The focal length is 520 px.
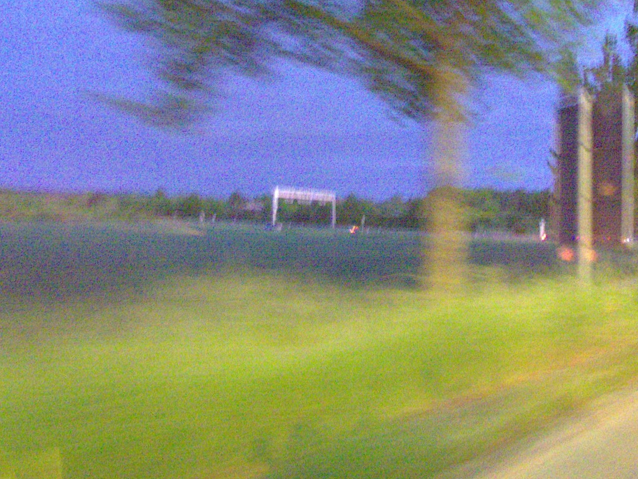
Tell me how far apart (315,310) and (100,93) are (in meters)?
9.45

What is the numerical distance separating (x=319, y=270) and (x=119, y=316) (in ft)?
56.5

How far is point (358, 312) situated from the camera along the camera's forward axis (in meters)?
17.2

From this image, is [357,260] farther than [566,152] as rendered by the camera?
Yes

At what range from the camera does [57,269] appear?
1263 inches

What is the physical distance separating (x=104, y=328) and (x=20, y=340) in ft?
6.26

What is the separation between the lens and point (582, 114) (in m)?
9.34

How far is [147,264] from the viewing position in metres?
34.7

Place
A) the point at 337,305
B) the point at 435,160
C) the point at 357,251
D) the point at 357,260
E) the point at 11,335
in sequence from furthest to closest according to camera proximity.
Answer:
the point at 357,251
the point at 357,260
the point at 337,305
the point at 11,335
the point at 435,160

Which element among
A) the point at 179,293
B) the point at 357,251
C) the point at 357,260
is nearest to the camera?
the point at 179,293

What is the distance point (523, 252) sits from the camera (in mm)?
49788

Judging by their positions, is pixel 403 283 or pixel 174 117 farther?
pixel 403 283

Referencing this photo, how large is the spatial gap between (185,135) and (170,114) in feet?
1.14

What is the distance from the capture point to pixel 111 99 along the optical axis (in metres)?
6.89

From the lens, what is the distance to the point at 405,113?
945 cm

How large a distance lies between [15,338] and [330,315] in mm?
7698

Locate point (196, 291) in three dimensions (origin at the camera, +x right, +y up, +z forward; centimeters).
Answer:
(-481, -198, 2177)

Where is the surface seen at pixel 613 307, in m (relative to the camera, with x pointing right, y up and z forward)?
(3.44, -0.76, 5.79)

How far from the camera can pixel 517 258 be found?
139 feet

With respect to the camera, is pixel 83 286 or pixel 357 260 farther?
pixel 357 260

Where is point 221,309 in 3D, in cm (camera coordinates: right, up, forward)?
(-307, -214, 1741)

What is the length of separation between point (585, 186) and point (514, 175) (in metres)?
4.56

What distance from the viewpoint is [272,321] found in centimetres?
1459
